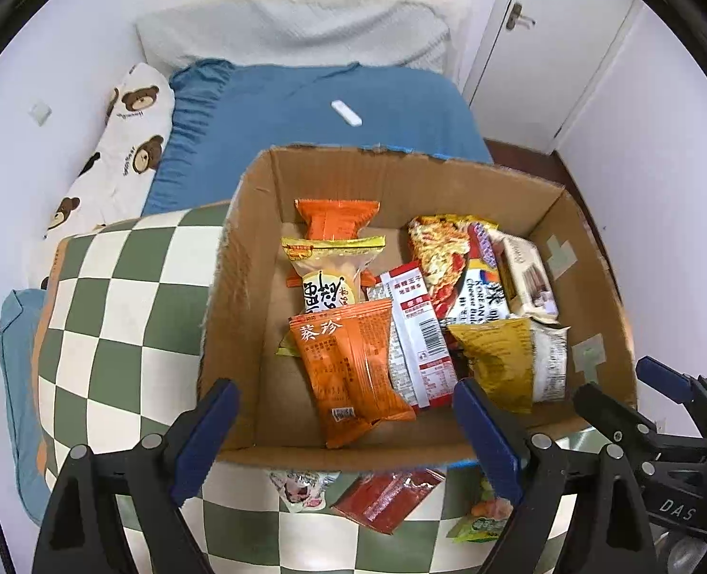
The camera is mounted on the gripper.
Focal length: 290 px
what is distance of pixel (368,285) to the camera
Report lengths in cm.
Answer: I'd say 28.6 centimetres.
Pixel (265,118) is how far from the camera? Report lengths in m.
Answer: Its depth is about 0.884 metres.
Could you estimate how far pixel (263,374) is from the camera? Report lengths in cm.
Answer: It's 24.2 centimetres away.
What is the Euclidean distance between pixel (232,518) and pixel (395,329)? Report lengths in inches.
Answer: Estimated: 9.8 inches.
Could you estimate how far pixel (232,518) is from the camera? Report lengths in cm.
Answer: 19.9 centimetres.
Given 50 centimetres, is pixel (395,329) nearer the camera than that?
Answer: Yes.
